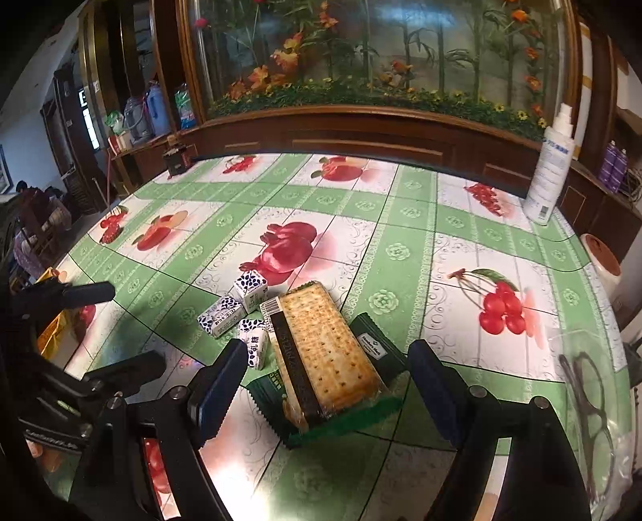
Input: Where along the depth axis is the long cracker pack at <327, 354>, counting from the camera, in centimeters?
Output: Estimated at 12.8 centimetres.
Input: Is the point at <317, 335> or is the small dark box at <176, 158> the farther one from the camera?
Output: the small dark box at <176, 158>
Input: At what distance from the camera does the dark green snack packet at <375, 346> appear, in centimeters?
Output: 15.5 centimetres.
